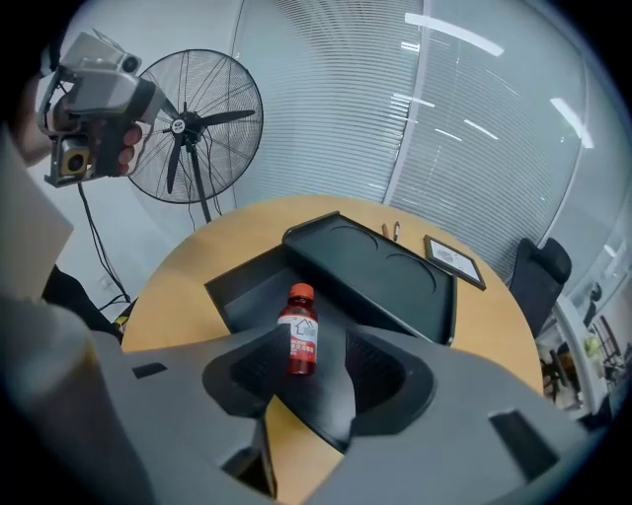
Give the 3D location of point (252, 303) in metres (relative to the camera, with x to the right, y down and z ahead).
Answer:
(-0.093, 0.075, 0.200)

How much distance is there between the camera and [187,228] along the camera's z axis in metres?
0.863

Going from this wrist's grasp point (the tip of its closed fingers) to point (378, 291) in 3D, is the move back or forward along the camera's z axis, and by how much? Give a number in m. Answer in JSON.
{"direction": "forward", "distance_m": 0.057}

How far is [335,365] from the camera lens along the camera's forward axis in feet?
0.475

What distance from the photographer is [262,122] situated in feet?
1.856

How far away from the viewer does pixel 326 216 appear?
26.8 centimetres

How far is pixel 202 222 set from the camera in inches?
37.03

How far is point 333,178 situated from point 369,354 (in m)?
0.835

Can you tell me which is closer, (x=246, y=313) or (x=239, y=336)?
(x=239, y=336)

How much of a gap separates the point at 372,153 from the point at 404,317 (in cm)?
75.5

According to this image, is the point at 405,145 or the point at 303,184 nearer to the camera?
the point at 405,145

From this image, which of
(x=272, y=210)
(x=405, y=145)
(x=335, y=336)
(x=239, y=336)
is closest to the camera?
(x=239, y=336)

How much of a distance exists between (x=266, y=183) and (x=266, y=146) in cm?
24.3

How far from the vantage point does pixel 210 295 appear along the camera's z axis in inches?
5.38

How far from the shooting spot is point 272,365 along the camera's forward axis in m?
0.086

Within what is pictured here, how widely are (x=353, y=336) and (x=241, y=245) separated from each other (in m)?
0.285

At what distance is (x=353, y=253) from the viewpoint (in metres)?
0.213

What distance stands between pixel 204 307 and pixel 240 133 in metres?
0.811

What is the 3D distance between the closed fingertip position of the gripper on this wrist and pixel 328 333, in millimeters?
88

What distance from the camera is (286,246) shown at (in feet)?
0.688

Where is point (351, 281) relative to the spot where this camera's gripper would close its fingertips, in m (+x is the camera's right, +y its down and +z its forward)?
(0.047, -0.017, 0.064)

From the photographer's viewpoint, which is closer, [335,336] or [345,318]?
[335,336]

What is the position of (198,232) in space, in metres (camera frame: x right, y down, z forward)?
(-0.291, -0.047, 0.313)

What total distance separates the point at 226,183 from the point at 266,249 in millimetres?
647

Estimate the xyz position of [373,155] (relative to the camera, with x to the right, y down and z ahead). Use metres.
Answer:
(0.278, -0.470, 0.631)

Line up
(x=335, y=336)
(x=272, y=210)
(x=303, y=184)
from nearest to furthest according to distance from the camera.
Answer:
1. (x=335, y=336)
2. (x=272, y=210)
3. (x=303, y=184)

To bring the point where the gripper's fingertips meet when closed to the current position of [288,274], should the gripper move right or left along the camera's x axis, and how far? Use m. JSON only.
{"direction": "left", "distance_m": 0.040}
